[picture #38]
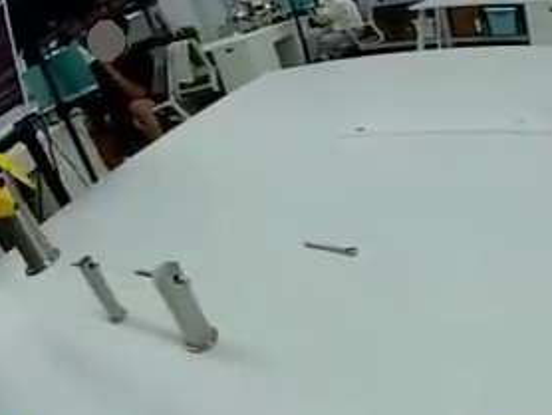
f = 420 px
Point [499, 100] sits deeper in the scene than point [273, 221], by 13.9 cm.
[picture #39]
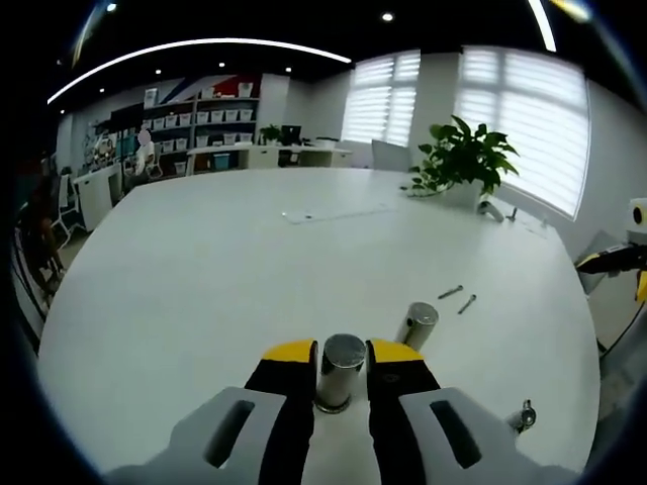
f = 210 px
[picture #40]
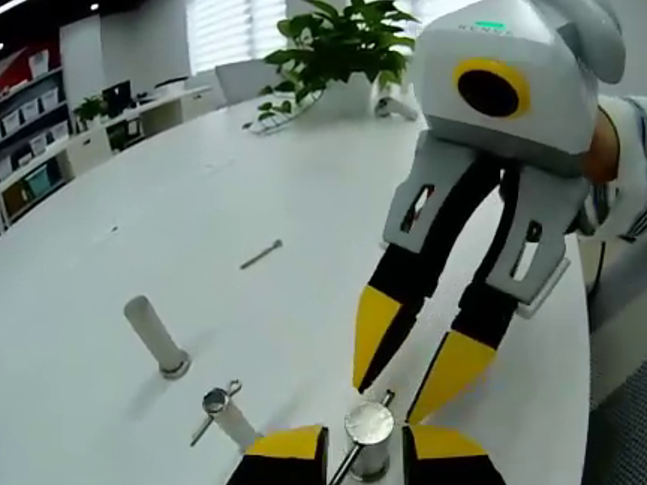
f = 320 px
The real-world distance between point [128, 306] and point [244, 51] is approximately 367.2 cm.
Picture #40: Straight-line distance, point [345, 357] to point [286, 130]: 63.5 cm.
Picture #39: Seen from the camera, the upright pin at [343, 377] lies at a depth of 8.8 cm.
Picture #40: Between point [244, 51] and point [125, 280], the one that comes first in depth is point [125, 280].
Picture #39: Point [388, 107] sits 289.5 cm from the camera.
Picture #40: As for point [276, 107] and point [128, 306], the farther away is point [276, 107].
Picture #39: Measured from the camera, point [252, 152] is 235.9 cm away.
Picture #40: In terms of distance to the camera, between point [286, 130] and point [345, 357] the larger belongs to point [286, 130].
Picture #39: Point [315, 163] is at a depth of 331.9 cm.
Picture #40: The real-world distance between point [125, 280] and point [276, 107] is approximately 54.5 cm.
